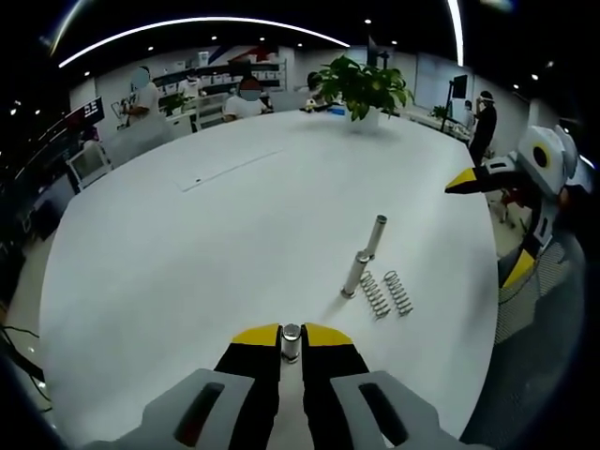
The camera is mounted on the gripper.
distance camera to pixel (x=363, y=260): 158 millimeters.
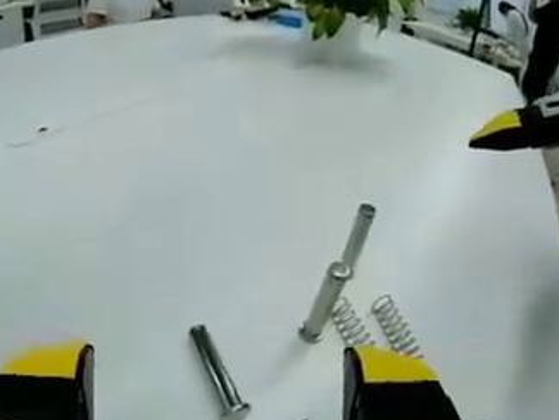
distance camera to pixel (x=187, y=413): 163 millimeters.
